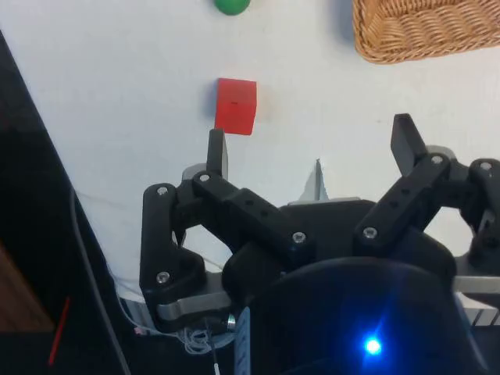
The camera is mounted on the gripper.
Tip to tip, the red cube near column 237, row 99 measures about 0.07 m.
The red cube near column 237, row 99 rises 0.05 m from the table.
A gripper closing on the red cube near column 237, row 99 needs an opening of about 0.05 m.
